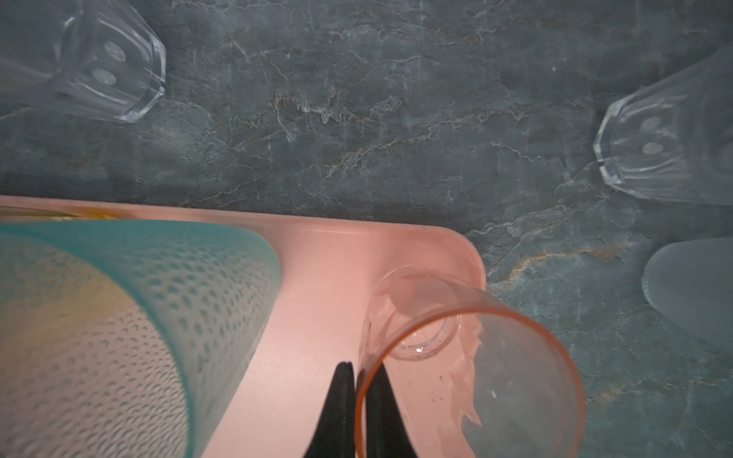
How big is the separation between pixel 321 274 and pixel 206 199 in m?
0.088

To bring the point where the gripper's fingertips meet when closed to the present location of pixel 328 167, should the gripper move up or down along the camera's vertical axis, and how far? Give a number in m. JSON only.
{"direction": "up", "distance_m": 0.087}

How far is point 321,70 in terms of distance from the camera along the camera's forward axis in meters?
0.162

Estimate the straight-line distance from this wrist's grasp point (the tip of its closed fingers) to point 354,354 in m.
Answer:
0.087

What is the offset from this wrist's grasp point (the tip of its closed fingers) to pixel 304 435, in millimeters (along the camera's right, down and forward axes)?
(-36, 87, 86)

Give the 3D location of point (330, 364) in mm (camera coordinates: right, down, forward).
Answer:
(-19, 88, 176)

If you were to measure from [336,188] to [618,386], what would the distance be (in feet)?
0.800

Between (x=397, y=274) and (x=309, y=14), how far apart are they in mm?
163

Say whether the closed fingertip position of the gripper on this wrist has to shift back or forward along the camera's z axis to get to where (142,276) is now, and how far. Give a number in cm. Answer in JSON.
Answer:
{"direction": "back", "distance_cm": 3.5}

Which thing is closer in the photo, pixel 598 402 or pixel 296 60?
pixel 296 60

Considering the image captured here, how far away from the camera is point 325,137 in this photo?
166mm

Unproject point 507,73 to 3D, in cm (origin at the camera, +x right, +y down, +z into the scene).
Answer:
(9.7, -9.3, 16.6)

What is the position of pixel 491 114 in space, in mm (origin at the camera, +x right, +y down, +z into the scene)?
(87, -69, 168)

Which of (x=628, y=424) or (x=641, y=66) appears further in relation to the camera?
(x=628, y=424)

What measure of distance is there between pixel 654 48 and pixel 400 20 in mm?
166

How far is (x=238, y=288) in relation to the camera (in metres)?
0.096

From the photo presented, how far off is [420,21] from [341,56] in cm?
5.3

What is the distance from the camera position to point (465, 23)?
162mm

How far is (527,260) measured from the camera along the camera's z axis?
177 mm

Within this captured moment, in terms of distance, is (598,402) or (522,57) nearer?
(522,57)

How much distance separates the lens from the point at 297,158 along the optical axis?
0.546 ft

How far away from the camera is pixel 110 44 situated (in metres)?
0.130

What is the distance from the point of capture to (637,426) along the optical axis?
0.190 meters

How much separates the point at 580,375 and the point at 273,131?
0.268m

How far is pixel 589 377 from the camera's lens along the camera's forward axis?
186 millimetres
